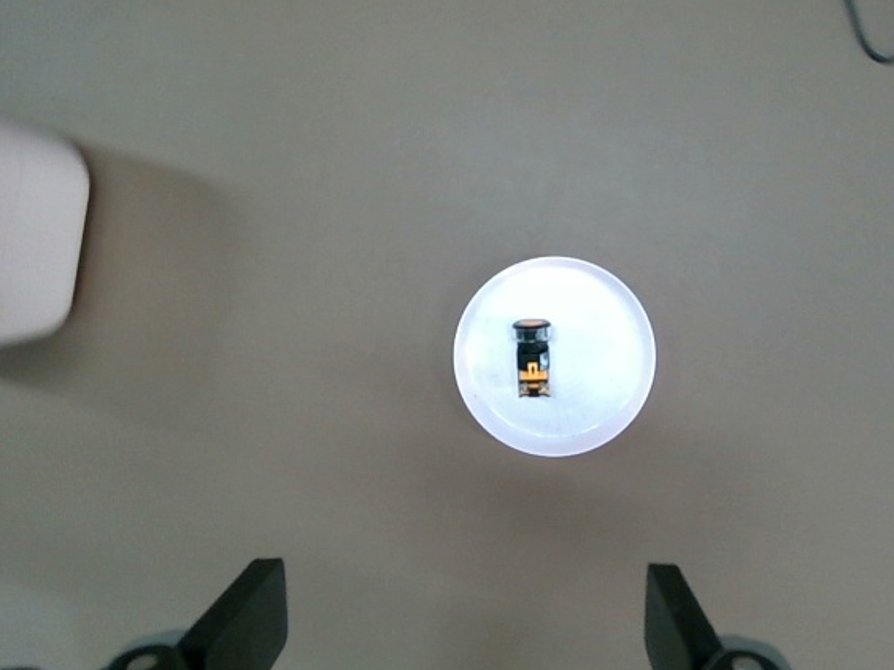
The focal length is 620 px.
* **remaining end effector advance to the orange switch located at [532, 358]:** 387 mm
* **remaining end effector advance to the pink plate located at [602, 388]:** 413 mm
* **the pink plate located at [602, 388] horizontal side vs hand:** Right
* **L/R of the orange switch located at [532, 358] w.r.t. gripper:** Right
